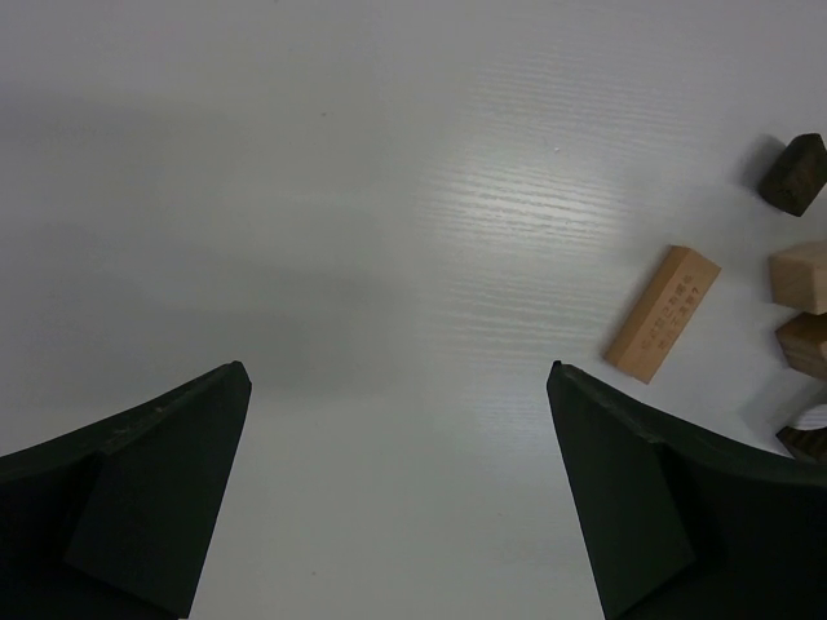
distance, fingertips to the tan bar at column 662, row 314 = 0.19 m.
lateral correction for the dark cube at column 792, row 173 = Right.
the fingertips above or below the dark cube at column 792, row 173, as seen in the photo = Below.
